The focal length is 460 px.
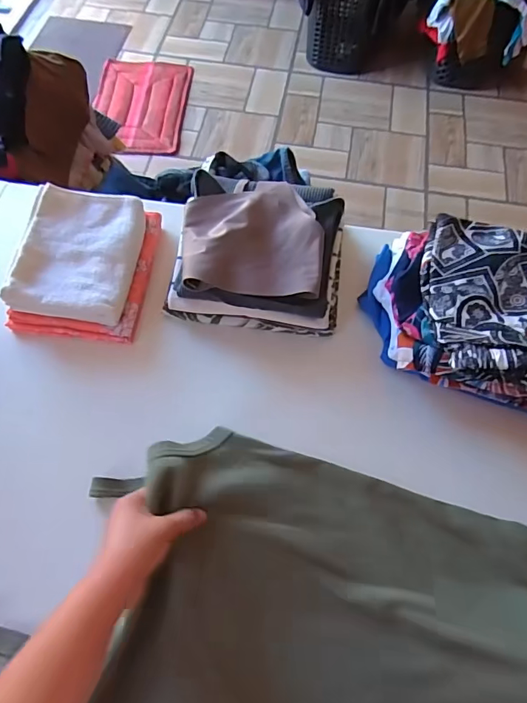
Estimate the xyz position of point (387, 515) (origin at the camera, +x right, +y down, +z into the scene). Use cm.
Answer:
(13.9, 18.4, 52.2)

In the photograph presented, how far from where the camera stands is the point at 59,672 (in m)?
0.313

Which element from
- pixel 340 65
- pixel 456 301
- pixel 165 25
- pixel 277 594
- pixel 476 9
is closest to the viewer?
pixel 277 594

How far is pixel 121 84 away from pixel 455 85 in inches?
56.06

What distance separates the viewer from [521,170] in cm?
178.7

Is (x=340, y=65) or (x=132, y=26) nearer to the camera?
(x=340, y=65)

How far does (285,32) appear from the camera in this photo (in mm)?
2148

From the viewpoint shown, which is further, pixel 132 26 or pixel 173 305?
pixel 132 26

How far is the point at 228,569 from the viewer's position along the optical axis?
0.471 metres

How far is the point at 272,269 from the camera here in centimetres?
56.1

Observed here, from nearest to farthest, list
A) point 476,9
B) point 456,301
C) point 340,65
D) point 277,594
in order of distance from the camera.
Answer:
point 277,594, point 456,301, point 476,9, point 340,65

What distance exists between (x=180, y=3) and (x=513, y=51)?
5.090 ft

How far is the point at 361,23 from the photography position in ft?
6.061

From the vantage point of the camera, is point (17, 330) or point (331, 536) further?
point (17, 330)

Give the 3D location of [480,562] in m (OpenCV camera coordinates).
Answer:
(0.231, 0.224, 0.494)

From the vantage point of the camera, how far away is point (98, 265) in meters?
0.600

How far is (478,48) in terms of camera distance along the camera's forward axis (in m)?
1.788

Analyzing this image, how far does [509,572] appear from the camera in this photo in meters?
0.485

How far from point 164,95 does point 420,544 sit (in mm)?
2017

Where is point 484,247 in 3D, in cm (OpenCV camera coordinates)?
(26.7, -12.6, 56.2)

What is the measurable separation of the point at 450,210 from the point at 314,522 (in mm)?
1565

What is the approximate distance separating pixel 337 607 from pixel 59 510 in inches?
12.88

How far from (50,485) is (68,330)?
0.196 metres
